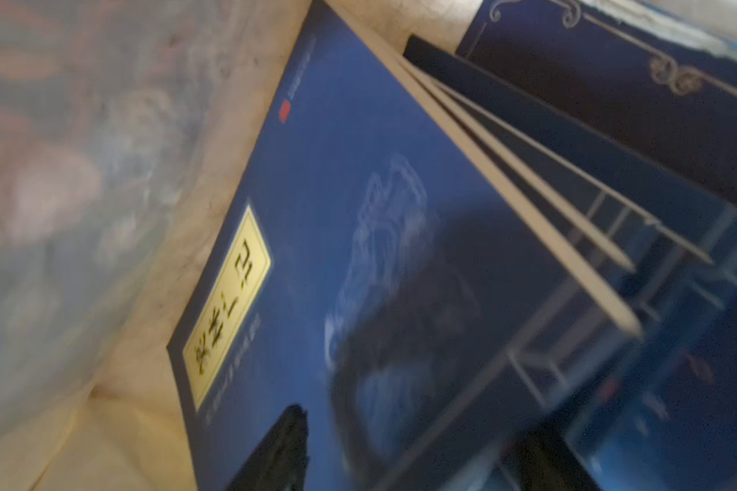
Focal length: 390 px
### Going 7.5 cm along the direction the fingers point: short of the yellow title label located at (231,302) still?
no

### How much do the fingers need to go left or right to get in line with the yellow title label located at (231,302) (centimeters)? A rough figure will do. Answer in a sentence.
It comes to 7 cm left.

